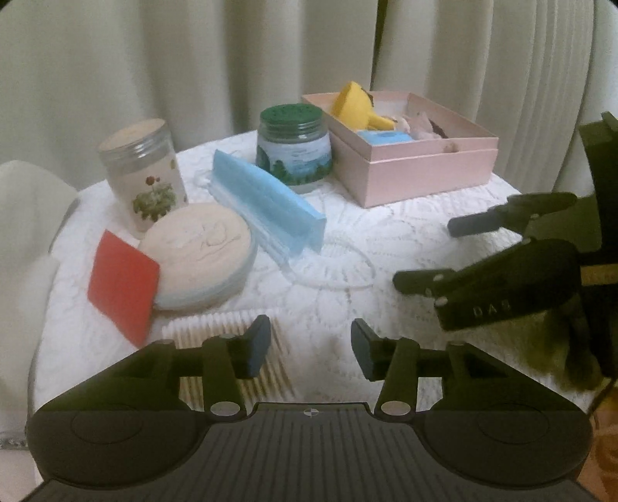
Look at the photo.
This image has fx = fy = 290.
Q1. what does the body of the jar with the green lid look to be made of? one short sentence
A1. It looks like it's made of clear glass or plastic.

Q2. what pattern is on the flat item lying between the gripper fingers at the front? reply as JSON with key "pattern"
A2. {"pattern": "stripes"}

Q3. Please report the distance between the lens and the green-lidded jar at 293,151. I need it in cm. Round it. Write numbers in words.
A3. Twenty-six centimetres.

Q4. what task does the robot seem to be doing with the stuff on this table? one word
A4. Tidying

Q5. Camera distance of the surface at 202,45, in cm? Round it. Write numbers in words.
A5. Thirty-two centimetres.

